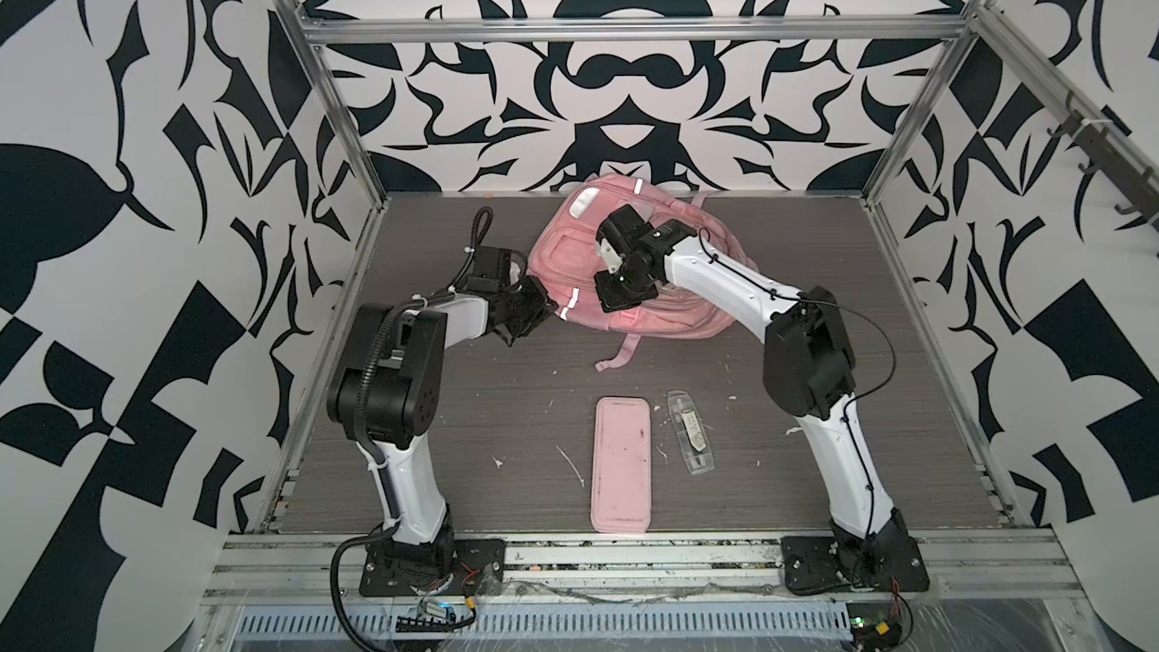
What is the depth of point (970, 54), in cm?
98.0
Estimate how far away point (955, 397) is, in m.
0.981
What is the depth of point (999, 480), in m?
0.887
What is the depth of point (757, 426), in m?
0.891
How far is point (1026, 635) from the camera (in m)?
0.713
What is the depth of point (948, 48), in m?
0.984
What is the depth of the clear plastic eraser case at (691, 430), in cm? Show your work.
Edges: (674, 388), (708, 473)
Physical size: about 14.5 cm
Size in the image = sqrt((708 - 674)^2 + (473 - 388)^2) = 92 px
Focal length: about 520 px
Depth = focal length * physical size / size in the image = 520 * 14.5 / 92 = 82.0 cm
